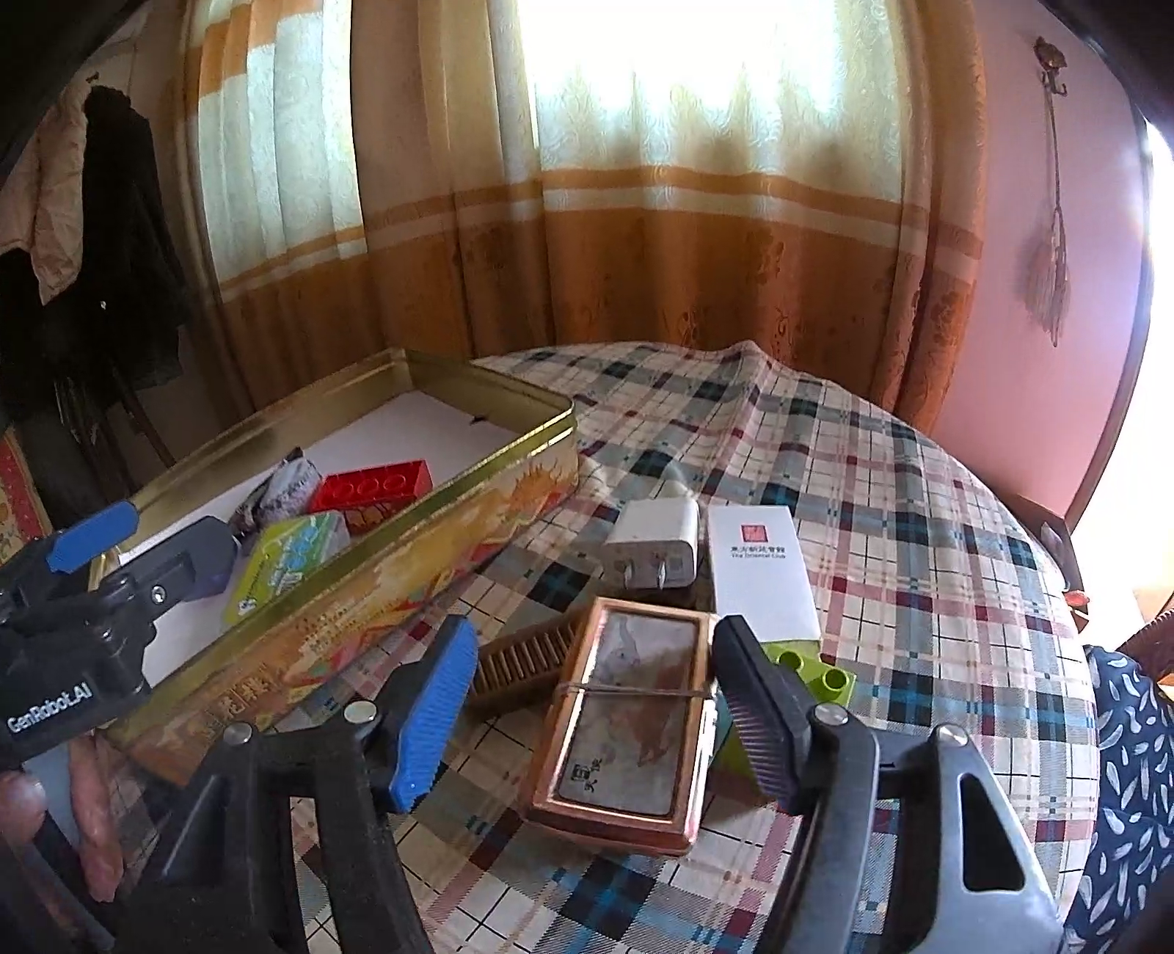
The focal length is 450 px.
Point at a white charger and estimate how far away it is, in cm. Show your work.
Location: (654, 555)
Edges: (604, 541), (697, 541)
Size in pixels = 697 - 604 = 93 px
Physical size ≈ 3.6 cm
Distance from the camera = focal length · physical size / size in pixels = 450 · 3.6 / 93 = 17.4 cm
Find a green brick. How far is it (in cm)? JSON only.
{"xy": [815, 672], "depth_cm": 11.6}
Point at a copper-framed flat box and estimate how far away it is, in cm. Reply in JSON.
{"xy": [632, 720], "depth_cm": 10.3}
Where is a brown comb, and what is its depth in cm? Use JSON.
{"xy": [522, 661], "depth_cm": 15.6}
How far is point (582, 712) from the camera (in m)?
0.106
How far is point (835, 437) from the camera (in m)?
0.274
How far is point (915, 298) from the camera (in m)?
0.406
